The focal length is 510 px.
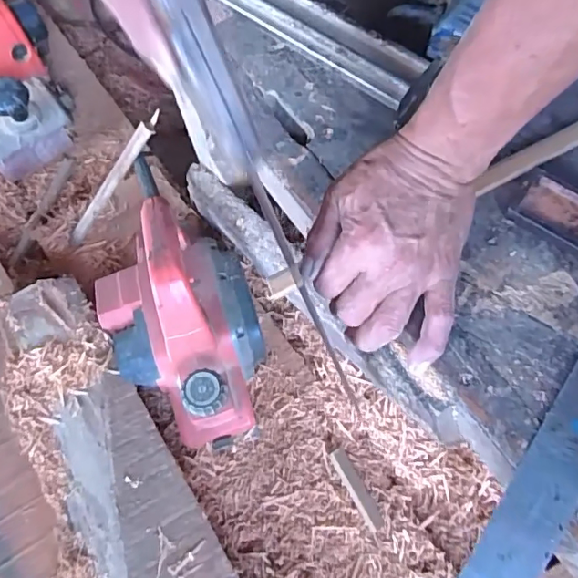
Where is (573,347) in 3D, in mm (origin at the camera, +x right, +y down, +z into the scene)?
(181, 37, 324)

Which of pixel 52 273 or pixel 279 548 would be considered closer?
pixel 279 548

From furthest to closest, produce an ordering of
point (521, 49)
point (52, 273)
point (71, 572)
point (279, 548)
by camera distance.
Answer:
point (52, 273) > point (279, 548) > point (71, 572) > point (521, 49)

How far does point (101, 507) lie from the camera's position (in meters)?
0.451

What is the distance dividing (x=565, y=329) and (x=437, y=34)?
0.220m

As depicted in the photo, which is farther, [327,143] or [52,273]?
[52,273]

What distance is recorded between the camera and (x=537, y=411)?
1.026 ft

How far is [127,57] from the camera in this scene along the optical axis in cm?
96.5

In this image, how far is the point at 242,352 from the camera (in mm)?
524

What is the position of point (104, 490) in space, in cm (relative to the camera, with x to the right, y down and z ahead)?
(-16.5, 18.0, 45.5)

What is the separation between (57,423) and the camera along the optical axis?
487 millimetres

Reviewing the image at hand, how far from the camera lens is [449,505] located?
0.532 metres

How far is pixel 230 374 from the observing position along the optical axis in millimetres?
518

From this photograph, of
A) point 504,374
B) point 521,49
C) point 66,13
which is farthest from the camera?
point 66,13

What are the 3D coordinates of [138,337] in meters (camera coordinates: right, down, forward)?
(-0.149, 0.048, 0.502)

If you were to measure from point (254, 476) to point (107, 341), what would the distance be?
205mm

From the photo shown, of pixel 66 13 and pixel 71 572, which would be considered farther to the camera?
pixel 66 13

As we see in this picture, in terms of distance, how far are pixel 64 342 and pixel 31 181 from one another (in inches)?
12.90

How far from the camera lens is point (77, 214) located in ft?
2.108

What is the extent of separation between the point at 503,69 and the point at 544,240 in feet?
0.480

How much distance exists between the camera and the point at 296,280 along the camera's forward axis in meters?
0.332

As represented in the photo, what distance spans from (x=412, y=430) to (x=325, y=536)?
5.35 inches

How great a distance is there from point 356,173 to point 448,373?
0.450 feet
